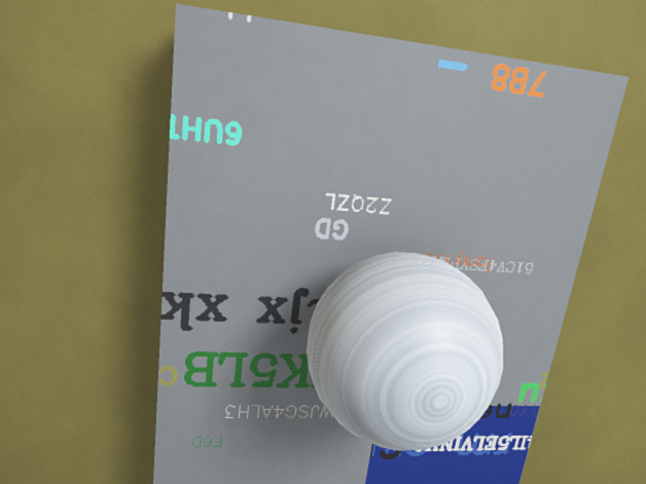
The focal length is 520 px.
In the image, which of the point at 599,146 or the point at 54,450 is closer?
the point at 599,146

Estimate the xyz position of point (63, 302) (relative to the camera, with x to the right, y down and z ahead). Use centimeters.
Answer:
(-9.3, 2.2, 18.6)

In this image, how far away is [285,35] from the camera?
0.491 ft

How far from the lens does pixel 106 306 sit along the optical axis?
0.622 ft

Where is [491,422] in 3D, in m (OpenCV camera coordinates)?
(0.066, 0.071, 0.204)

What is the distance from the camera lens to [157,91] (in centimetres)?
17.2

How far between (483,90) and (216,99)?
84 millimetres

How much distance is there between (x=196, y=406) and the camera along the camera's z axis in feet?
0.585

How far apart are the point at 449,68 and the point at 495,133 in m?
0.027

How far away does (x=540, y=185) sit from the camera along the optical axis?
17.8 centimetres

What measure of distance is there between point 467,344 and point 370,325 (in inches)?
0.96

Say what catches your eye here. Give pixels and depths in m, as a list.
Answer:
- book (339, 190): 0.166 m
- ball (404, 350): 0.126 m

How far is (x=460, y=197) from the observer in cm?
17.4

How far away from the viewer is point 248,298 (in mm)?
171

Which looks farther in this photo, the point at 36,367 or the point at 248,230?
the point at 36,367

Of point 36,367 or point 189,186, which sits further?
point 36,367

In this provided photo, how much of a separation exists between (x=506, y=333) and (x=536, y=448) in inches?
3.57

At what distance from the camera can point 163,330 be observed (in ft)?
0.552
